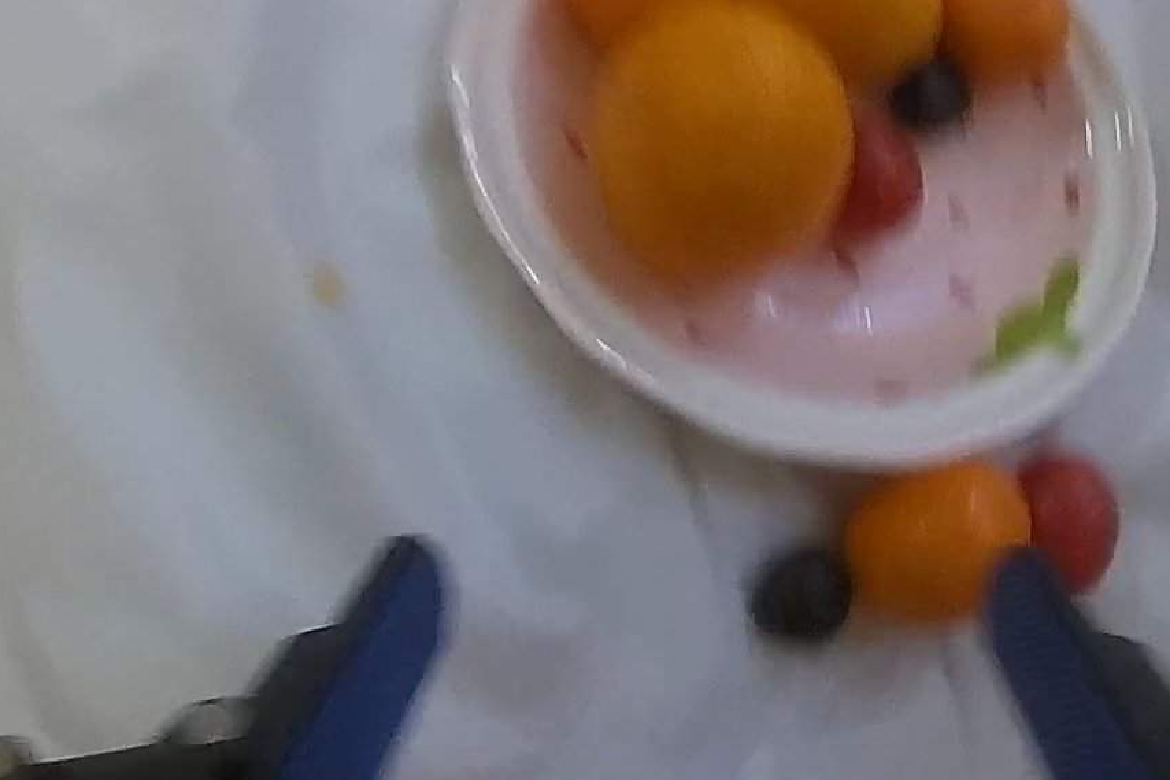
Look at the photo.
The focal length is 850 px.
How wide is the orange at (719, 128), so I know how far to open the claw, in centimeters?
5.7 cm
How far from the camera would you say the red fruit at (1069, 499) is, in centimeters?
19.1 cm
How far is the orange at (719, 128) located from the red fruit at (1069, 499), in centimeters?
12.1 cm
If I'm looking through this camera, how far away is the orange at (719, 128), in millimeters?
165 mm
